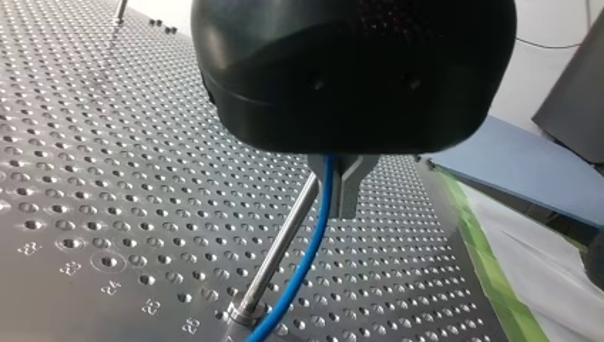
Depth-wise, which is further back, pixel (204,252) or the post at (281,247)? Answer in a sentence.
Pixel (204,252) is further.
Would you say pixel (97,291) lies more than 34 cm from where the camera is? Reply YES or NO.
NO
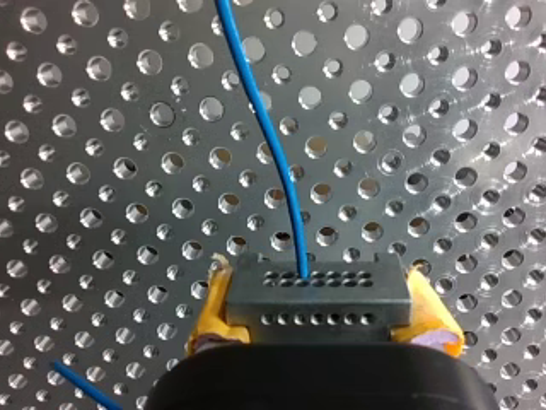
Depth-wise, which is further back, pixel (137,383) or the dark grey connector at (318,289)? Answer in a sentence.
Pixel (137,383) is further.
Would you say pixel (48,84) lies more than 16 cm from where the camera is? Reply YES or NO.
YES
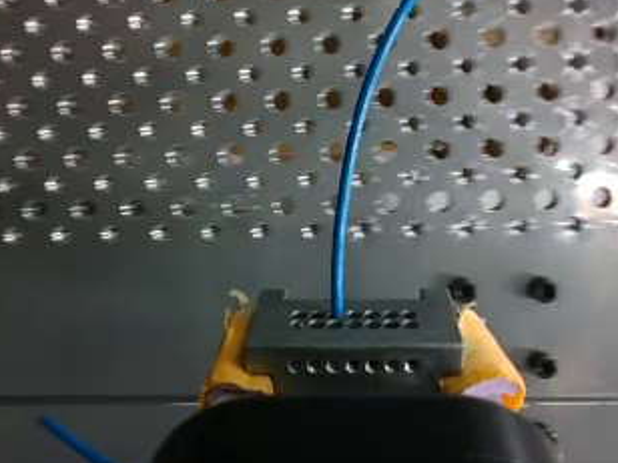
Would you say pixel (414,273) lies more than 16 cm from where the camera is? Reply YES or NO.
YES
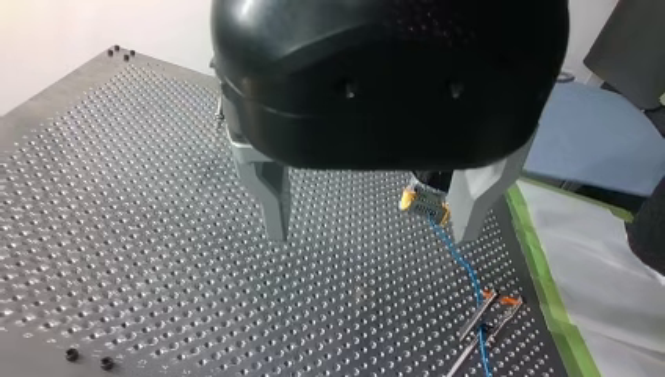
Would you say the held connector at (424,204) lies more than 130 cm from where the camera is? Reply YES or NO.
NO
